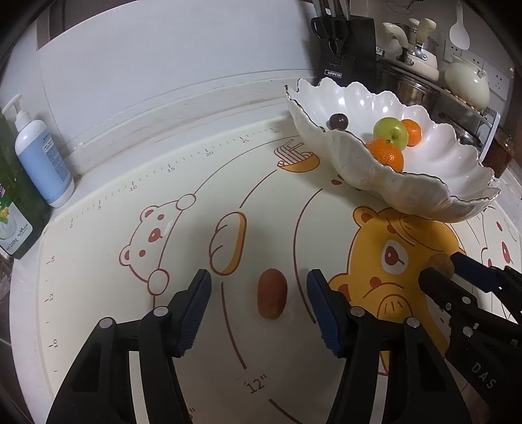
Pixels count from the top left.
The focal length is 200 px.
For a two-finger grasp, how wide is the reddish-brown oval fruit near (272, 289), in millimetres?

Roughly 18 mm

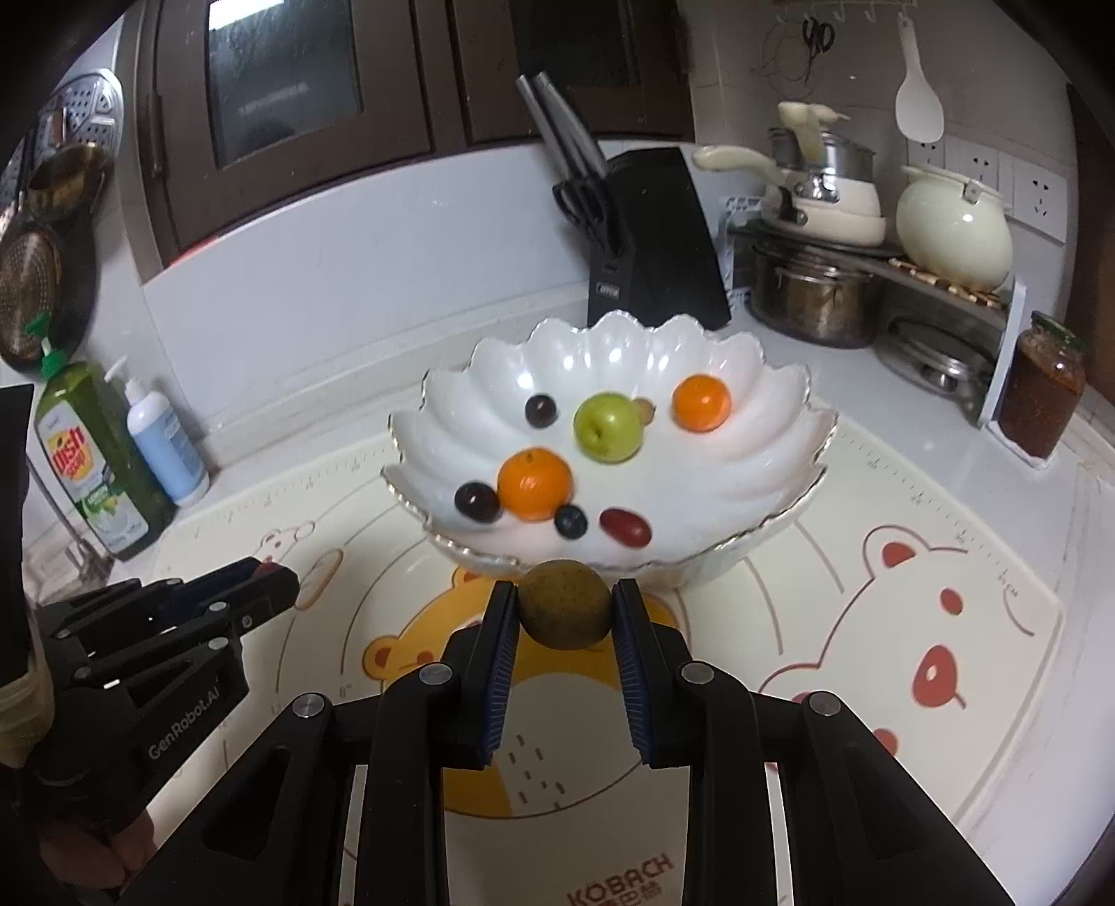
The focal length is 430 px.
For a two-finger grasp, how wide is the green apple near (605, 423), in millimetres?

Roughly 47 mm

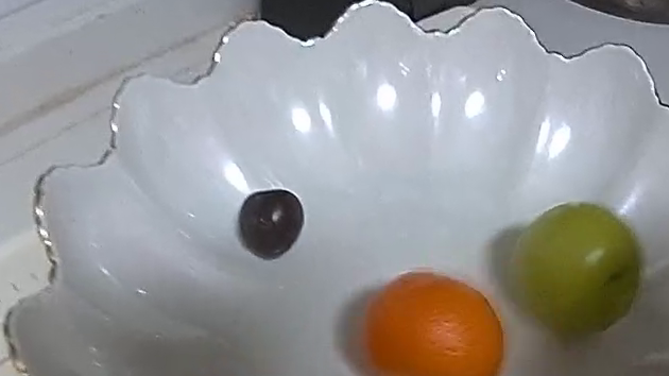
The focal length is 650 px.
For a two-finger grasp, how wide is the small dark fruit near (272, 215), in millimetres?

Roughly 26 mm

